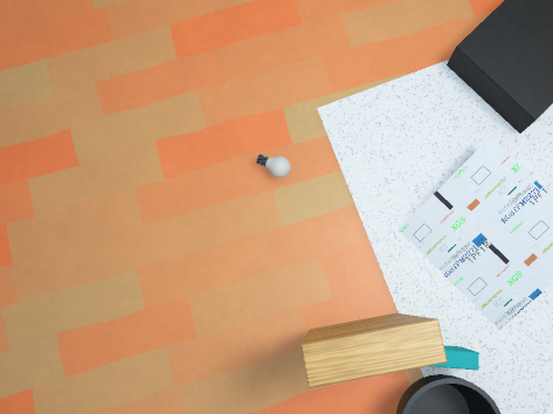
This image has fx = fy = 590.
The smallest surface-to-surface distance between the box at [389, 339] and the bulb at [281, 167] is 169mm.
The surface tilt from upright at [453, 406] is 90°.
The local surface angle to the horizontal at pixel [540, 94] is 0°.
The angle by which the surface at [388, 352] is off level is 0°.
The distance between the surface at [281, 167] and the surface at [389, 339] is 293mm.
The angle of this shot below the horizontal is 80°.
